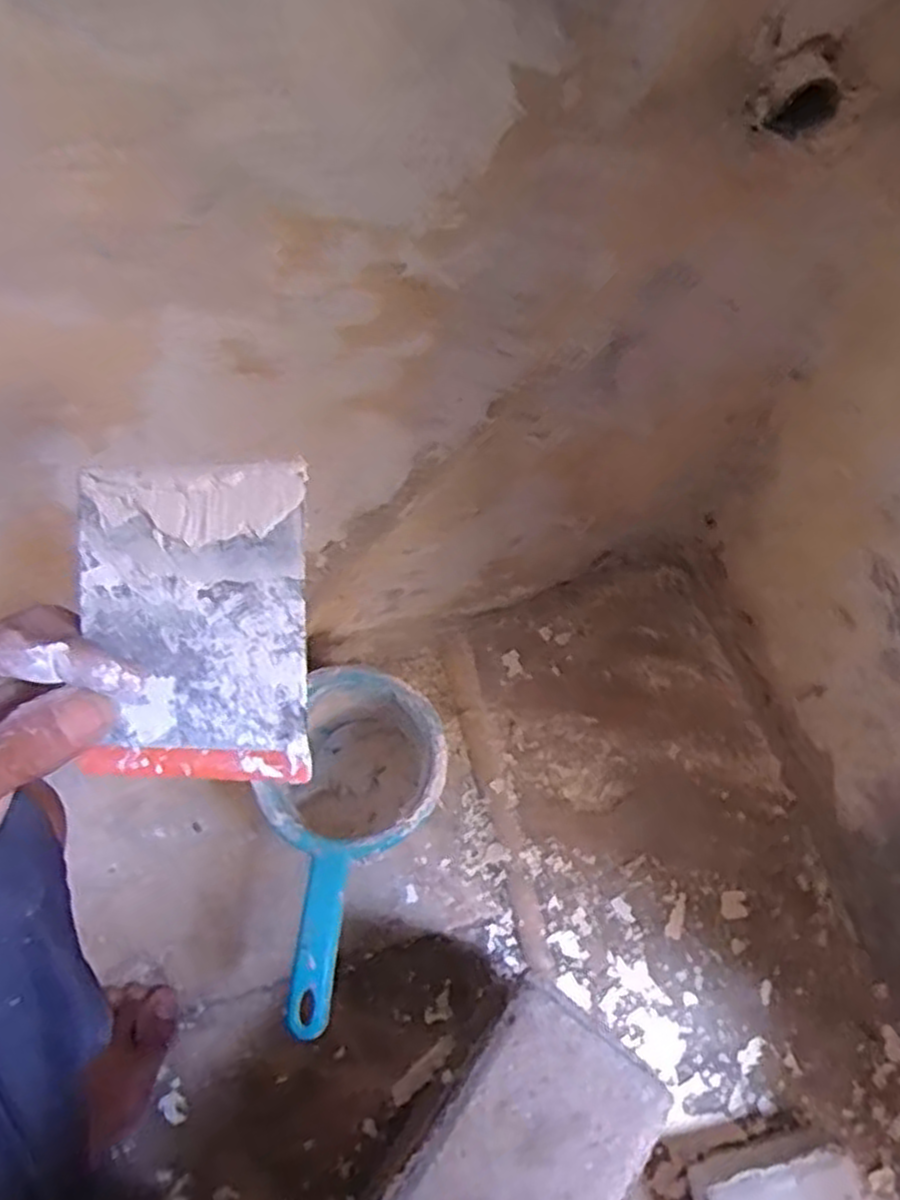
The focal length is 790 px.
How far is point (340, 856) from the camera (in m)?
0.564
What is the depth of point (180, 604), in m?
0.256
